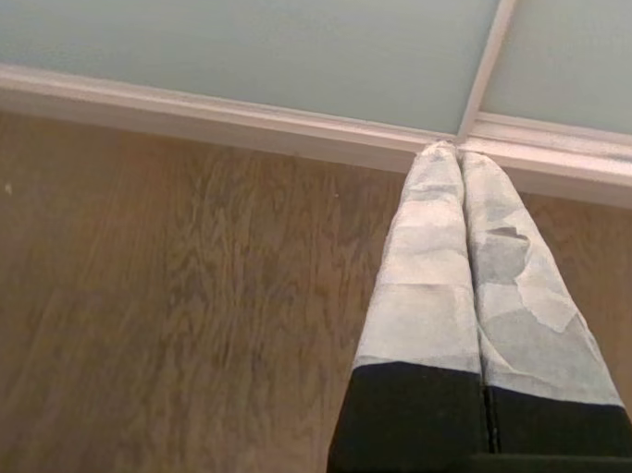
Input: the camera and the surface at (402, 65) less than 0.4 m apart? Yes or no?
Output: No
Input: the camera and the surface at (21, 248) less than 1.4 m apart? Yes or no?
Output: Yes
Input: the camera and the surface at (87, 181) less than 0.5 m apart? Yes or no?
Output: No
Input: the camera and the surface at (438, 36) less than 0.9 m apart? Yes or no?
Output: Yes
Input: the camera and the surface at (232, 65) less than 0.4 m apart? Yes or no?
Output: No
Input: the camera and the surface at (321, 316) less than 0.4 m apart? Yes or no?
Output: No
